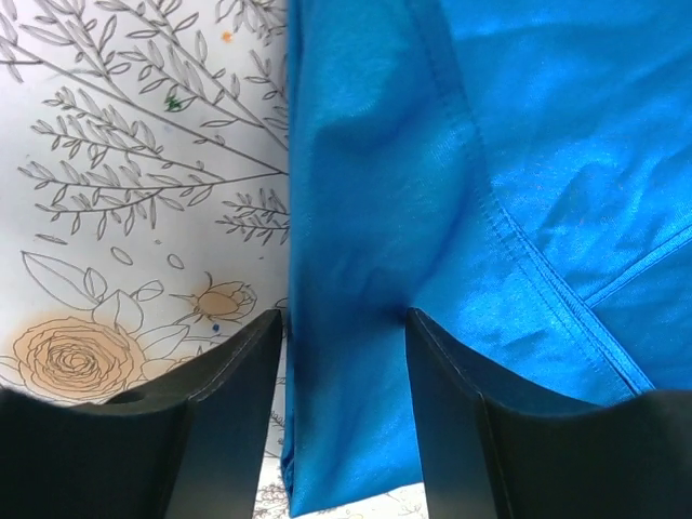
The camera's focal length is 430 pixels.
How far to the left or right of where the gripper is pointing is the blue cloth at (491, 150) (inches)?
right 1.8 in
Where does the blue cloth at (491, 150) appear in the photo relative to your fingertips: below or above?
above
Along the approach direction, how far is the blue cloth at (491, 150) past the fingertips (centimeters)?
approx. 2.9 cm
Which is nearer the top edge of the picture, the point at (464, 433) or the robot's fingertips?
the robot's fingertips
